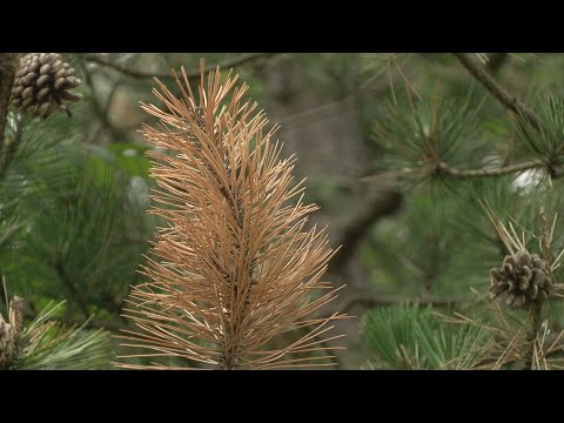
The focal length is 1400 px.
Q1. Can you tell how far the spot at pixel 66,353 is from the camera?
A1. 124.7 cm

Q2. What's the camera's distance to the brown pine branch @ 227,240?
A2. 115.7 cm

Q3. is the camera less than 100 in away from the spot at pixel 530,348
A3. yes

